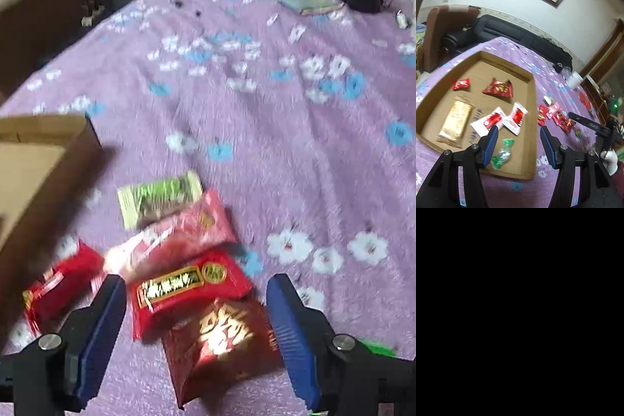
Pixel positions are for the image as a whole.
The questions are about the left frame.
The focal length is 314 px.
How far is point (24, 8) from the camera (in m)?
1.054
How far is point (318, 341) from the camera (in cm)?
7.7
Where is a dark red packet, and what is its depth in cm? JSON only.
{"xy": [222, 343], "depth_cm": 12.5}
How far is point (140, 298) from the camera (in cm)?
16.2
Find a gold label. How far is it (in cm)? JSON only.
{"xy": [185, 287], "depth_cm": 16.0}
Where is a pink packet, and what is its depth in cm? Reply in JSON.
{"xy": [185, 229], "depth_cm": 17.6}
